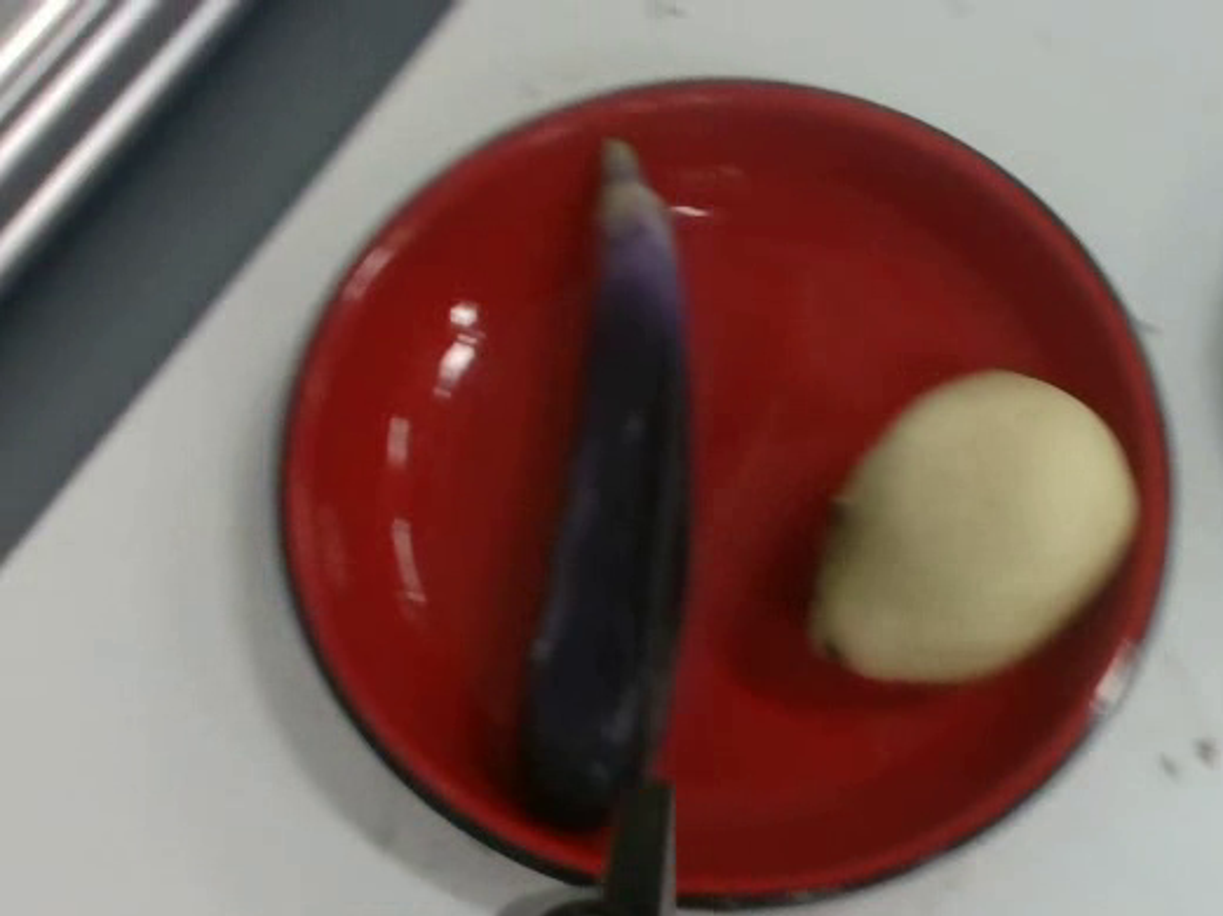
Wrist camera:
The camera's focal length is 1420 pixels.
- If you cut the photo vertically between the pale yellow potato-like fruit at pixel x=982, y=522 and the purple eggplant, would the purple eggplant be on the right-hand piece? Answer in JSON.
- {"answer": "no"}
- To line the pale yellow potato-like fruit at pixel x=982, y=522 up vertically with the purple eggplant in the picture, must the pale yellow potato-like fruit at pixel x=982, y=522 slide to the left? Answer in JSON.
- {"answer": "yes"}
